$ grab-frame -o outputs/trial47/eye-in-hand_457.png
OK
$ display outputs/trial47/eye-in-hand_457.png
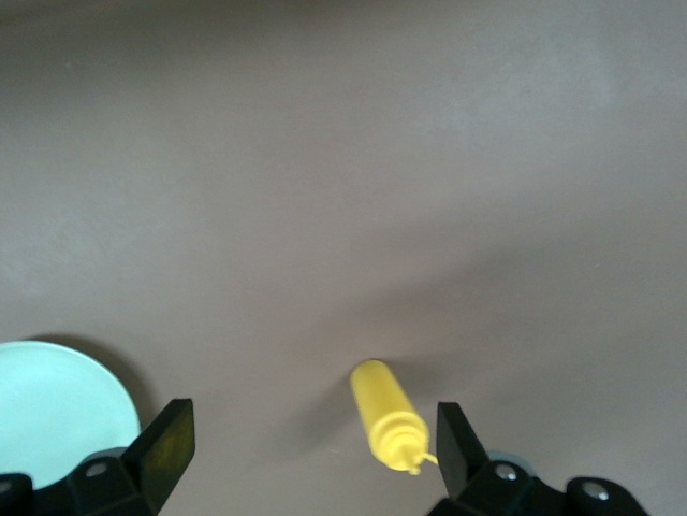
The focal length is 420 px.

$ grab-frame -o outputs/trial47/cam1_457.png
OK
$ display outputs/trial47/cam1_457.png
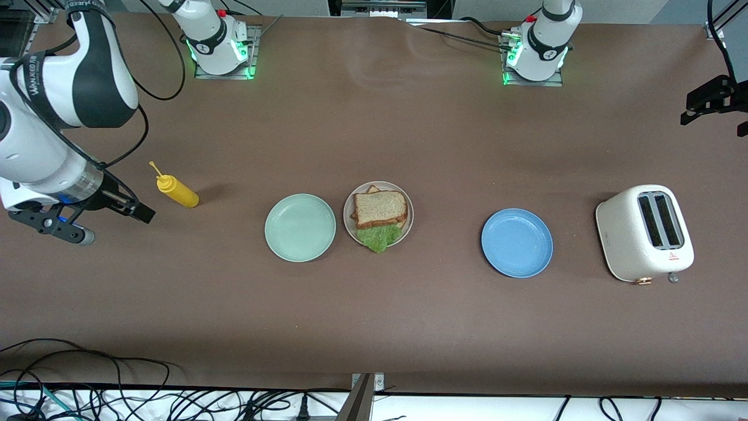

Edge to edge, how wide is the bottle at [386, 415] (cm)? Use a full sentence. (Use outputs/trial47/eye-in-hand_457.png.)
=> Side to side, the width of the bottle at [386, 415] is about 4.9 centimeters.
